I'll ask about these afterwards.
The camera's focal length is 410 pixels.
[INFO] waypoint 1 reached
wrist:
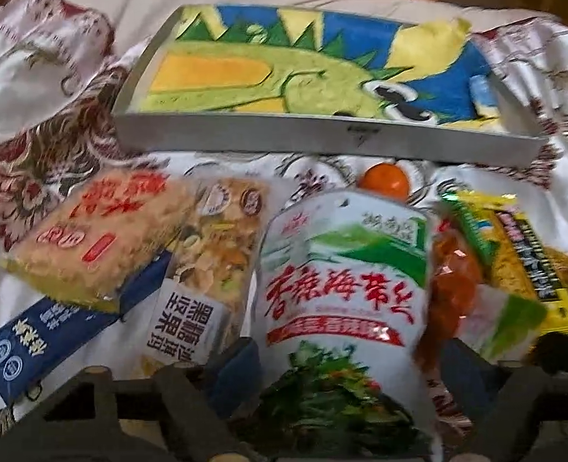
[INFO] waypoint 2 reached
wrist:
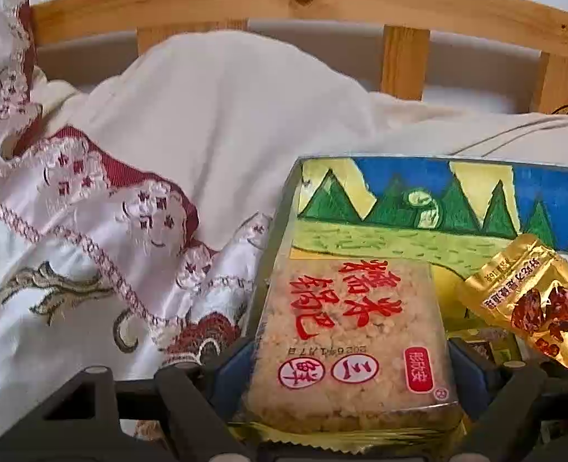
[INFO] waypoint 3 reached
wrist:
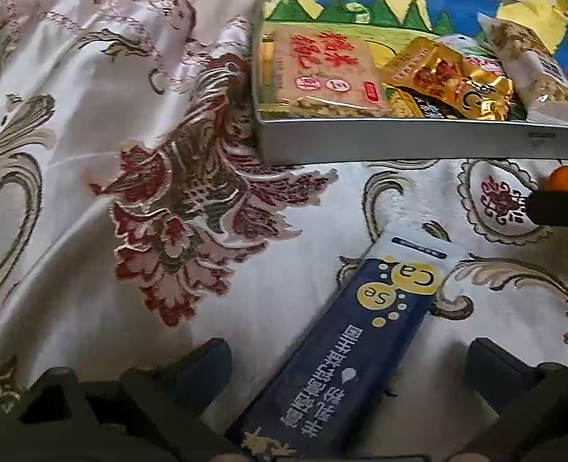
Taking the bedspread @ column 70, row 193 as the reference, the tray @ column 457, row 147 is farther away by 7.5 cm.
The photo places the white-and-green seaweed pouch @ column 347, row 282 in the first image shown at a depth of 16.7 cm.
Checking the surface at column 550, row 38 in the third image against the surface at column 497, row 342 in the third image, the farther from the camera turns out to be the surface at column 550, row 38 in the third image.
